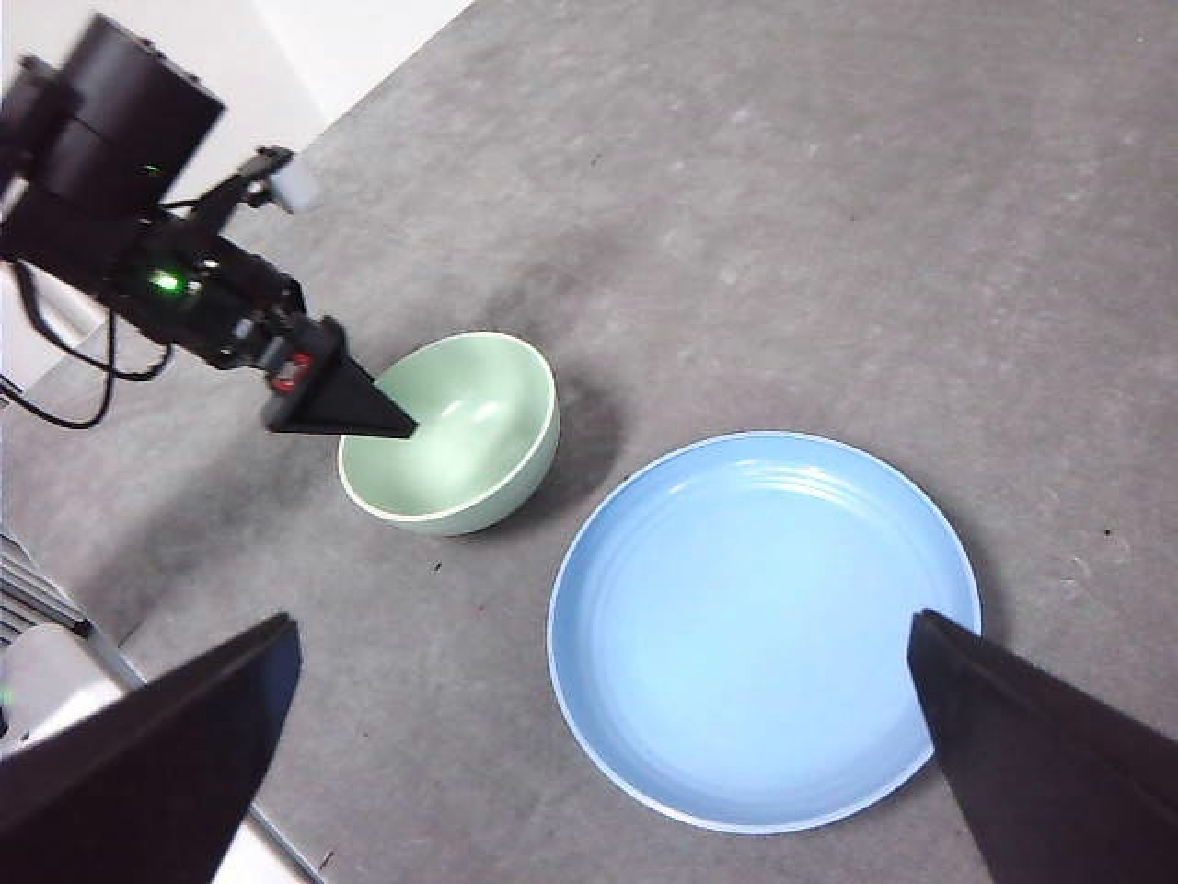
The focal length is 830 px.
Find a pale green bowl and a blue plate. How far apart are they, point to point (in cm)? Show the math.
Pale green bowl: pixel (475, 391), depth ≈ 54.1 cm
Blue plate: pixel (739, 593), depth ≈ 41.5 cm
Offset in the image plane ≈ 18.6 cm
Depth offset = 54.1 - 41.5 = 12.6 cm
Total distance = sqrt(offset in the image plane^2 + depth offset^2) = sqrt(18.6^2 + 12.6^2) = 22.5 cm
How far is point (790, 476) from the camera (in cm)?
44.1
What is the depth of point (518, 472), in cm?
44.4
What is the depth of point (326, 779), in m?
0.428
